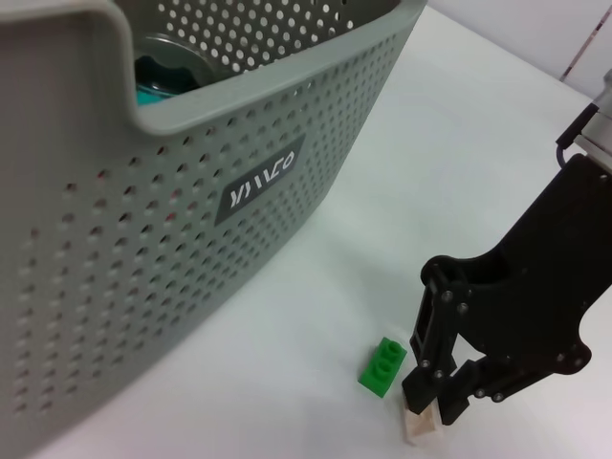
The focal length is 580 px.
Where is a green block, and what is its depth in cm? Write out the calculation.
Pixel: (382, 365)
Opposite edges: (370, 359), (396, 374)
Apparent size = √((396 - 370)² + (374 - 359)²) = 30 px
Physical size ≈ 1.6 cm
Depth = focal length × physical size / apparent size = 580 × 1.6 / 30 = 30.9 cm
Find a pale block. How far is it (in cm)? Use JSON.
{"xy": [421, 426], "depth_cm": 29.4}
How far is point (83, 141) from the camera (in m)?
0.132
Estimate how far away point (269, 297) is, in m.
0.326
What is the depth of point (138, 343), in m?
0.233
